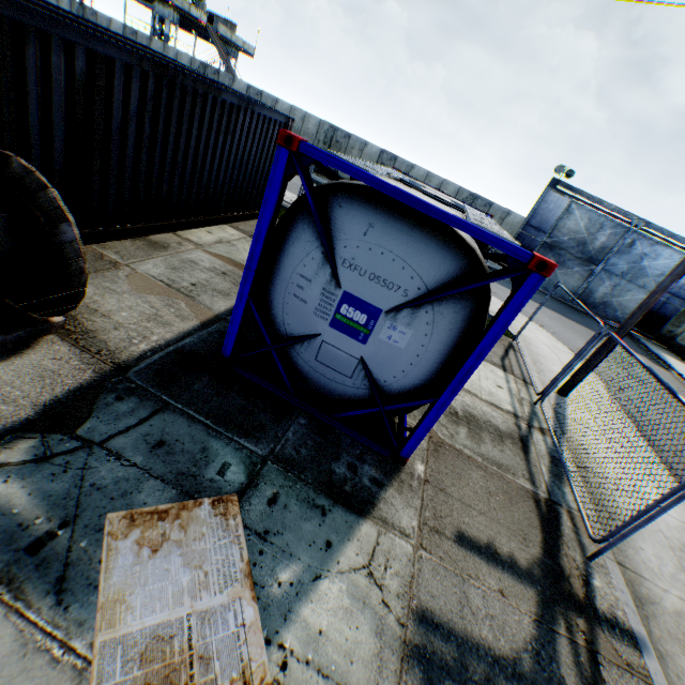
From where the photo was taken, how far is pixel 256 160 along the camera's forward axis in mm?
9383

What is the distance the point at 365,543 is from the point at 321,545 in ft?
1.60

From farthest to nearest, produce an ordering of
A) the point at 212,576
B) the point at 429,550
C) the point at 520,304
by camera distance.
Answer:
1. the point at 429,550
2. the point at 520,304
3. the point at 212,576

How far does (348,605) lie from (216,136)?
28.7ft

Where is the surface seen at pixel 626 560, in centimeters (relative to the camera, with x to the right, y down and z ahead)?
(401, 308, 484)

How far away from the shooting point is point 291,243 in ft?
13.2

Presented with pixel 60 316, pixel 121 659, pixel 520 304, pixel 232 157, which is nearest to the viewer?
pixel 121 659

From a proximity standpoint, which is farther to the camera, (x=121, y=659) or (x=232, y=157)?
(x=232, y=157)

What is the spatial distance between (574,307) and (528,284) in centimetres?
2490

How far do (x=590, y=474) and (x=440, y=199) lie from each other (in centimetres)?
574

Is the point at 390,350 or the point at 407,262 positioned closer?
the point at 407,262

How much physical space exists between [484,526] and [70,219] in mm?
5826

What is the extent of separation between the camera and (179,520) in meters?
3.01

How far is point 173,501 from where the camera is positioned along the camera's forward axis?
3.12 meters

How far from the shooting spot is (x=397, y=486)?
4289mm

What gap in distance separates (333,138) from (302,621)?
27748mm

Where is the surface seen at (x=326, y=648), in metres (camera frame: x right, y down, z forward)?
(-0.12, 2.39, 2.68)

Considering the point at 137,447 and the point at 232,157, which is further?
the point at 232,157

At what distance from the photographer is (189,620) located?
250 cm

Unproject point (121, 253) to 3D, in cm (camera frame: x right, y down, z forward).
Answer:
(-399, -161, 618)

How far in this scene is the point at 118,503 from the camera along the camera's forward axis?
2.93 m

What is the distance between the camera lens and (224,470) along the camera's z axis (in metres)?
3.55

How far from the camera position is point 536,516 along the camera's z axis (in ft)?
15.9
